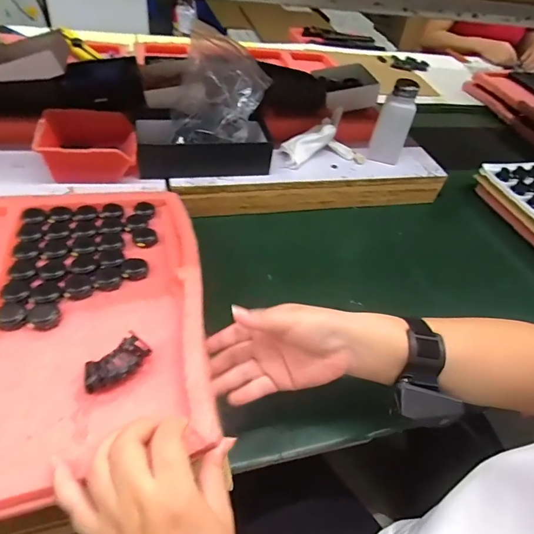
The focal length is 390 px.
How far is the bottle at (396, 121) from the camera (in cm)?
69.7
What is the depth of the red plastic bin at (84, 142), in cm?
57.8
